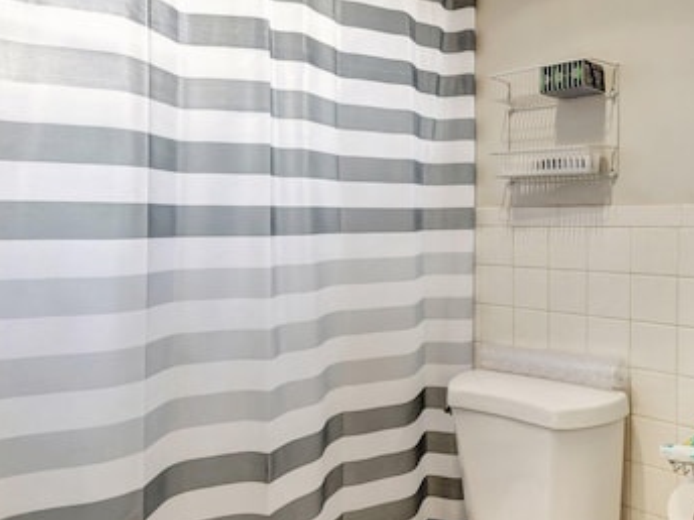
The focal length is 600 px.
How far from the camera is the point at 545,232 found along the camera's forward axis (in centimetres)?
156

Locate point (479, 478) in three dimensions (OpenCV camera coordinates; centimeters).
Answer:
(33, 54, 148)

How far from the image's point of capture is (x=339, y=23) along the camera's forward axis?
149cm

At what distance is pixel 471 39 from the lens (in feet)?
5.59

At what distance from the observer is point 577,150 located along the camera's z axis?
1.42 m

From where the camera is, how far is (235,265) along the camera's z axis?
4.30 ft

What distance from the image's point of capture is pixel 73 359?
3.70 feet

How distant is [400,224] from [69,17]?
2.82 feet

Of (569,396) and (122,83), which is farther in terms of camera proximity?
(569,396)

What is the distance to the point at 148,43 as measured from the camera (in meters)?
1.17

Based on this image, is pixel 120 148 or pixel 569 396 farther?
pixel 569 396

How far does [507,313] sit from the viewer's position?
1.67 metres

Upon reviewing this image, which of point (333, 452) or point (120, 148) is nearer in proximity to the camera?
point (120, 148)

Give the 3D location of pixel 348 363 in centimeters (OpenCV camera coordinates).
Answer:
(1, 26, 156)

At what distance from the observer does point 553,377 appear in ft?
4.95

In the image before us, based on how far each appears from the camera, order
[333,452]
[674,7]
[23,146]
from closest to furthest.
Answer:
[23,146]
[674,7]
[333,452]

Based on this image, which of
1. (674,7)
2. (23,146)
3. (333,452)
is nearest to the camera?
(23,146)

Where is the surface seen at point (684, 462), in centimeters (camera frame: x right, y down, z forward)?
(67, 40, 111)

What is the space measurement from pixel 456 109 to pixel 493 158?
0.18 m

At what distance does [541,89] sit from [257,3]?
27.8 inches

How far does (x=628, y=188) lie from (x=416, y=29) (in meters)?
0.72

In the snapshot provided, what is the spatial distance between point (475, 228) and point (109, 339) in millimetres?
1010

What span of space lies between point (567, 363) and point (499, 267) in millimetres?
342
